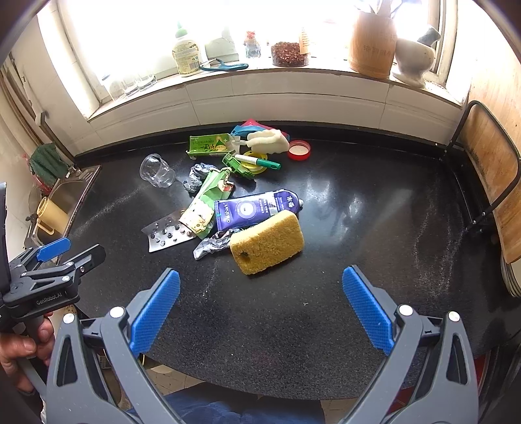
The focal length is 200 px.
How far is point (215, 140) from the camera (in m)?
0.433
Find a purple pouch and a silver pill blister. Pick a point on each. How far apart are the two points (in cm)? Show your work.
Purple pouch: pixel (257, 209), depth ≈ 32.7 cm
Silver pill blister: pixel (168, 233), depth ≈ 36.4 cm
Difference in the image plane ≈ 18.6 cm
Depth difference = 36.4 - 32.7 = 3.7 cm
Distance = √(difference in the image plane² + depth difference²) = √(18.6² + 3.7²) = 19.0 cm
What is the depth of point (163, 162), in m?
0.402
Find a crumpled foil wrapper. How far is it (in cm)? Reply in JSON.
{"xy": [212, 246], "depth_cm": 32.3}
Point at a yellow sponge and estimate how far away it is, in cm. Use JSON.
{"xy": [267, 241], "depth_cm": 27.8}
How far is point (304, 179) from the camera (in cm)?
38.7
